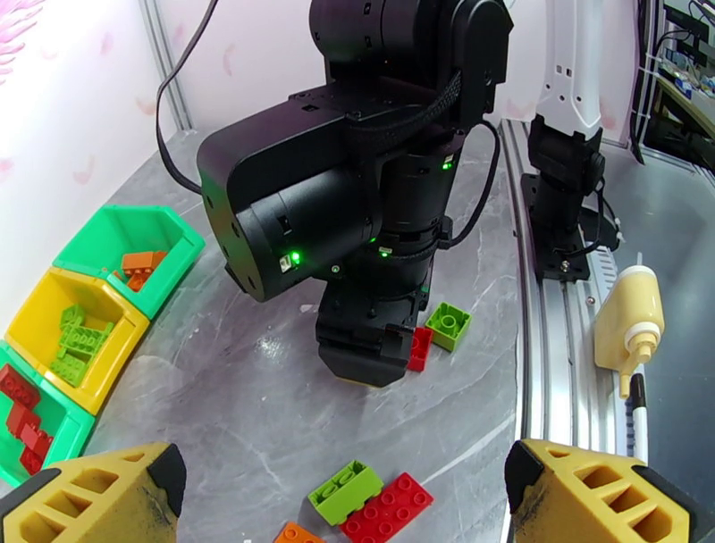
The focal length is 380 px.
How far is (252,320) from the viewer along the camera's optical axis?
37.4cm

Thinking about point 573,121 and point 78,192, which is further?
point 78,192

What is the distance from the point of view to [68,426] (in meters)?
0.26

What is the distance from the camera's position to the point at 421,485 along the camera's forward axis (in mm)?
249

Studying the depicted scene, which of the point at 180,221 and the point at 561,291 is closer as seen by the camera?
the point at 561,291

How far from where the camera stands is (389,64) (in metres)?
0.13

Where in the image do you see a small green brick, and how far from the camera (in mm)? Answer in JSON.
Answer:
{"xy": [448, 324], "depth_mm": 330}

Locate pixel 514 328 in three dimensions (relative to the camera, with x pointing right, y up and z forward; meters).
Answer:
(0.160, -0.043, 0.329)

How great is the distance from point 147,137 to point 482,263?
745 mm

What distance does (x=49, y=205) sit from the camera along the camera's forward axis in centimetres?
49.3

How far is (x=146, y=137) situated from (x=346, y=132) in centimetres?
78.0

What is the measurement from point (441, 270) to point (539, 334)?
12.4cm

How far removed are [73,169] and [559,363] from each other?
0.81 m

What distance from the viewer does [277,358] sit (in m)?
0.34

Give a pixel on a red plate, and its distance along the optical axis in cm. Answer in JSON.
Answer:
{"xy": [387, 512], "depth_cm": 22.3}

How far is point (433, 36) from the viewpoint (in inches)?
4.33

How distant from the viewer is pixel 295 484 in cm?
26.0

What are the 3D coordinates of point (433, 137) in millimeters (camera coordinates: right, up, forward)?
(39, 64, 153)

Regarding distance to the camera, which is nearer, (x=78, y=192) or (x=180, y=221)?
(x=180, y=221)

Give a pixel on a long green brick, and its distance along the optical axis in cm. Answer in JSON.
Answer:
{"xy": [345, 489], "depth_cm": 22.4}
